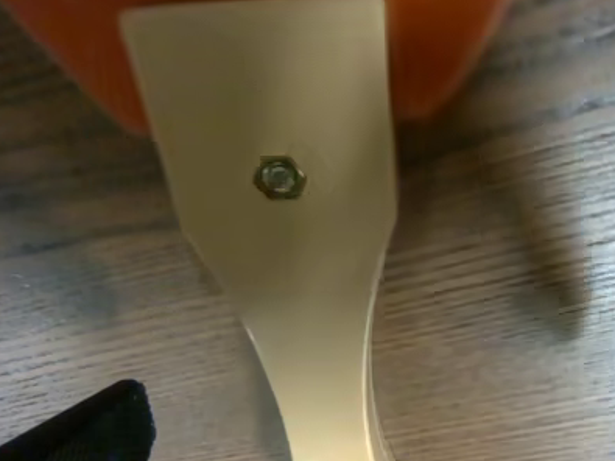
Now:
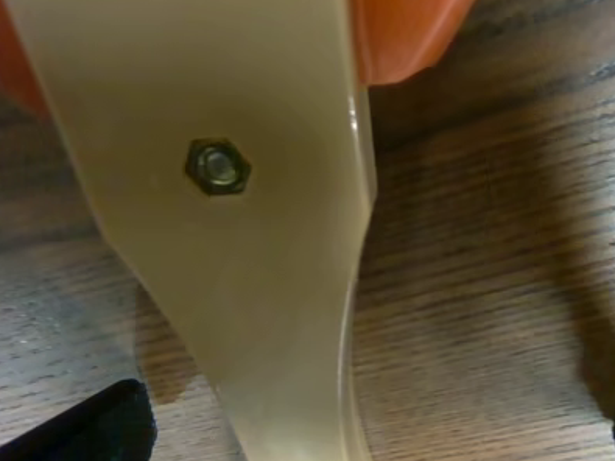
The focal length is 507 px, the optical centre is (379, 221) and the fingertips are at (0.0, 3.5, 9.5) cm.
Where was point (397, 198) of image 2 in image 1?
[412, 203]
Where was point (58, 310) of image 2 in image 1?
[119, 293]
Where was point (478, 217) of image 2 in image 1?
[480, 221]
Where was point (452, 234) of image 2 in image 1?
[457, 234]
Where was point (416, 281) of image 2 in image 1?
[426, 272]
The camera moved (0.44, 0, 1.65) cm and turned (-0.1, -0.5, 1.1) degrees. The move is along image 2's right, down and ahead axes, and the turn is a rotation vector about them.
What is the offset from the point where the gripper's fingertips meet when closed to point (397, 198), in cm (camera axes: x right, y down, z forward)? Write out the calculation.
Match in image 1: (412, 203)
Lens distortion: small
With the camera's turn undone = (412, 203) rotated by (0.1, 0.5, -1.1) degrees = (416, 201)
Disparity in x = 416 − 397 = 19 px
Pixels from centre = 416 − 379 = 37 px
Depth = (focal length × move right − pixels from centre × move ahead) ÷ disparity = (507 × 0.44 − 37 × 1.65) ÷ 19 = (223.08 − 61.05) ÷ 19 = 162.03 ÷ 19 = 8.5 cm
Right of the camera = (x − centre x) × depth ÷ focal length = (397 − 379) × 8.5 ÷ 507 = 0.3 cm
Down from the camera = (y − centre y) × depth ÷ focal length = (198 − 221) × 8.5 ÷ 507 = -0.4 cm
Offset = (right, down, depth) − fingertips = (0.3, -0.4, 8.5) − (0.0, 3.5, 9.5) = (0.3, -3.9, -1.0) cm
Is that point where the fingertips would close? no
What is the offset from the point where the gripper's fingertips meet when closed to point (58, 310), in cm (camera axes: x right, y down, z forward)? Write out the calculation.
Match in image 1: (119, 293)
Lens distortion: small
With the camera's turn undone = (119, 293) rotated by (0.1, 0.5, -1.1) degrees = (126, 297)
Disparity in x = 126 − 58 = 68 px
Pixels from centre = 126 − 379 = -253 px
Depth = (focal length × move right − pixels from centre × move ahead) ÷ disparity = (507 × 0.44 − (-253) × 1.65) ÷ 68 = (223.08 − (-417.45)) ÷ 68 = 640.53 ÷ 68 = 9.4 cm
Right of the camera = (x − centre x) × depth ÷ focal length = (58 − 379) × 9.4 ÷ 507 = -6.0 cm
Down from the camera = (y − centre y) × depth ÷ focal length = (310 − 221) × 9.4 ÷ 507 = 1.7 cm
Offset = (right, down, depth) − fingertips = (-6.0, 1.7, 9.4) − (0.0, 3.5, 9.5) = (-6.0, -1.8, -0.1) cm
Is that point where the fingertips would close? no
